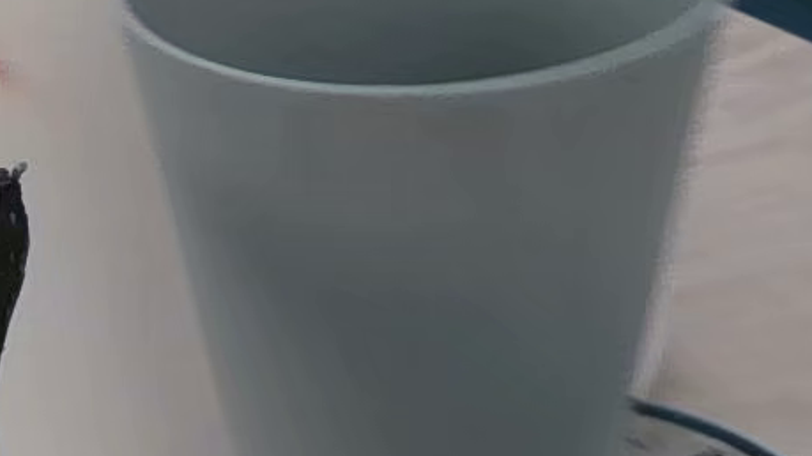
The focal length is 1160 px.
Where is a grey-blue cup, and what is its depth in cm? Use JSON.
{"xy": [425, 23], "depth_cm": 18.6}
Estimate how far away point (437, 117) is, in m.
0.118
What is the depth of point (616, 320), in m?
0.151
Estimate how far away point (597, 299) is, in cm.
14.5
